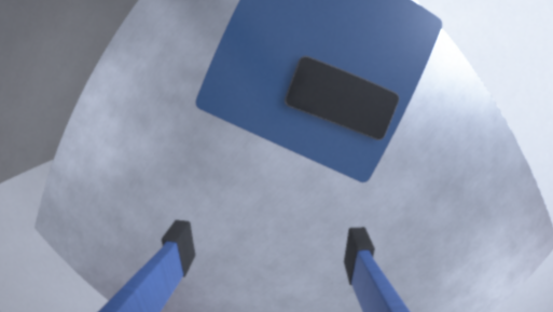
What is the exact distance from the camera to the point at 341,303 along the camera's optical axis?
47.2 cm

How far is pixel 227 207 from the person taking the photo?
1.385 ft

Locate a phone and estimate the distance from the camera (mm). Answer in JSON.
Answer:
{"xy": [341, 97], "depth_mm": 356}

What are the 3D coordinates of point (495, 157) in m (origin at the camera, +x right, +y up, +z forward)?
(0.387, -0.007, 0.374)

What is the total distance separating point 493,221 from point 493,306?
1.021 ft

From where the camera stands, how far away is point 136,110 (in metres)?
0.387

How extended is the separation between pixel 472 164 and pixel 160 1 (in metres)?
0.569

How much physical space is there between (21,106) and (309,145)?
63.4 centimetres

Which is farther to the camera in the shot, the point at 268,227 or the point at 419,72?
the point at 268,227

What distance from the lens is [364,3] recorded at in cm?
32.4

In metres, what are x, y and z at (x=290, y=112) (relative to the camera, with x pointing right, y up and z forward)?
(0.019, 0.060, 0.374)

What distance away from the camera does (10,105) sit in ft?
1.245

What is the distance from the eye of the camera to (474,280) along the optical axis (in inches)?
17.78

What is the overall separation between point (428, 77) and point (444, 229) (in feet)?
0.893

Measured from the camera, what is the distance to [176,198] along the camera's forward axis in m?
0.424

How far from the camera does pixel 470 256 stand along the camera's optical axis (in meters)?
0.433
